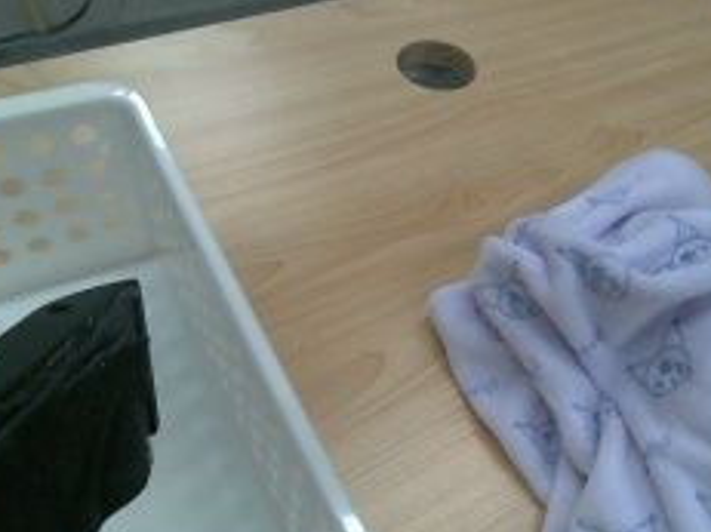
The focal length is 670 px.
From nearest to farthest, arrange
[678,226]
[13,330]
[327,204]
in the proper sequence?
1. [13,330]
2. [678,226]
3. [327,204]

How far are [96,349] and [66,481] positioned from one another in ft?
0.048

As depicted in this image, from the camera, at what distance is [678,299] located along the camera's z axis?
22.0cm

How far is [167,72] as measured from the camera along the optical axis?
386mm

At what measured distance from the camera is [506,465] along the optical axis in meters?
0.255

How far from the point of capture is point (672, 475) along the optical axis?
205mm

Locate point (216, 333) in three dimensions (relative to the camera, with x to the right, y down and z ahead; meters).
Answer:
(-0.046, 0.023, 0.228)

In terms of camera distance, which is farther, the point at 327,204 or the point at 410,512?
the point at 327,204

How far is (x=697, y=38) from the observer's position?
46.5cm

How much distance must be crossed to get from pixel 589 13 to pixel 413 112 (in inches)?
7.26

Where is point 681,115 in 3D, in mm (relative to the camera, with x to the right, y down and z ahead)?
(206, -95, 408)

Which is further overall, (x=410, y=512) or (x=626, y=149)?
(x=626, y=149)

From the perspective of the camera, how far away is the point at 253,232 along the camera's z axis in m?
0.318

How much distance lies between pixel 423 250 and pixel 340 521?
179 mm

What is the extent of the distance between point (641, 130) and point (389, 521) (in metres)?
0.284

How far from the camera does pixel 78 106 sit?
24.6cm

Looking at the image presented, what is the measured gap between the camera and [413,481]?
0.248m
